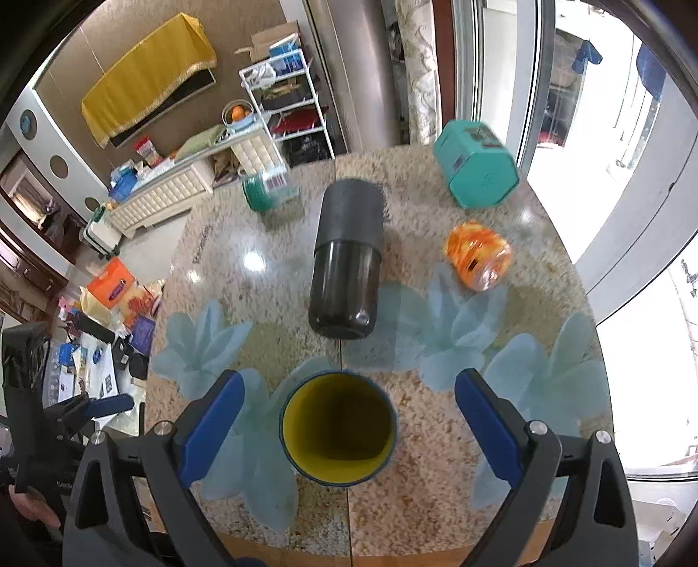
From the camera's point of view, how much farther is the point at (439, 296) than the point at (406, 438)? Tell me briefly. Answer: The gap is 5.9 cm.
Depth-wise, which is further back, the point at (391, 279) or the point at (466, 248)? Tell me briefly. Answer: The point at (391, 279) is the farther one.
What's the range from the camera to the point at (338, 315)? Tell me briefly. Answer: Close to 24.5 cm.
If I'm looking through this camera, how far away is the point at (356, 442)? Tell me briefly. Answer: About 22.8 cm from the camera.
Give an estimate of the distance between the point at (338, 315) and the point at (466, 248). Tell me briefly. Answer: I get 14.5 cm.
Using depth, how far is the point at (267, 461) from the point at (356, 442)? Tell me briefly. Answer: Estimated: 11.1 cm.
